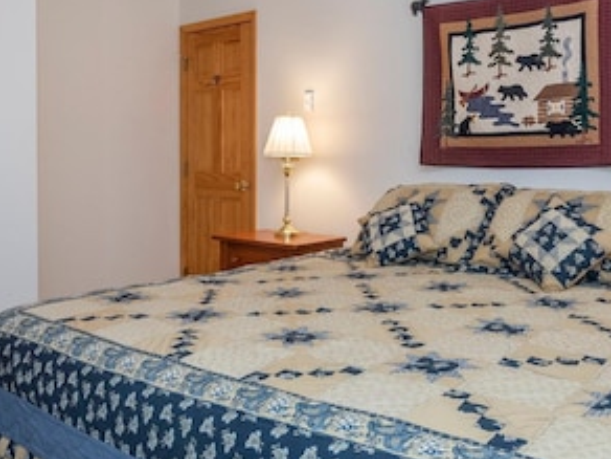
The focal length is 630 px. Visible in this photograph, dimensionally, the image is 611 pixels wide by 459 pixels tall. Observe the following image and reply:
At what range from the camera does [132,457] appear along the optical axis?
1.39m

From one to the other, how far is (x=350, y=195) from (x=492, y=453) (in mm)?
2883

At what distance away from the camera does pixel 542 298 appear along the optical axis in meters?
2.08

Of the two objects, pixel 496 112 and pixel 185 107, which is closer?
pixel 496 112

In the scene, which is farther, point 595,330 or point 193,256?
point 193,256

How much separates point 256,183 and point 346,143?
33.3 inches

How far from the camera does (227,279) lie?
2.41m

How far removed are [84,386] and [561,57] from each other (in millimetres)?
2425

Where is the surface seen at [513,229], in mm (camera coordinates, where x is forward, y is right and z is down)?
(2544, 869, -1)

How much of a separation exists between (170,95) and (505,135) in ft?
9.21

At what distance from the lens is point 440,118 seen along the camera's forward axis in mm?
3269

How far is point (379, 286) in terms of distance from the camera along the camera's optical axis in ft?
7.61

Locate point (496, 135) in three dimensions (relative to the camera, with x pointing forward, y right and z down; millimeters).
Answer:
(3058, 964, -473)

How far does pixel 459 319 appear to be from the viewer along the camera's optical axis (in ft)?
5.96

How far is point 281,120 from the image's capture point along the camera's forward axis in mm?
3766

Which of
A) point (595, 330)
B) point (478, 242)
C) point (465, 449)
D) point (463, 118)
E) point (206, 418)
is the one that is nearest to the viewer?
point (465, 449)

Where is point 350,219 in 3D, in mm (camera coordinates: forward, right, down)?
(3821, 285, -68)

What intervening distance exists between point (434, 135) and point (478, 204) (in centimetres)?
68

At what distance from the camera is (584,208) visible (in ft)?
7.99

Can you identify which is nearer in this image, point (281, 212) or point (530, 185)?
point (530, 185)

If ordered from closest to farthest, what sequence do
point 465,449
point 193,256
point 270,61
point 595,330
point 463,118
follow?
point 465,449 < point 595,330 < point 463,118 < point 270,61 < point 193,256

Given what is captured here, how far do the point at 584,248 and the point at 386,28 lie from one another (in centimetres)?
186

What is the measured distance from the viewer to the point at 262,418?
47.5 inches
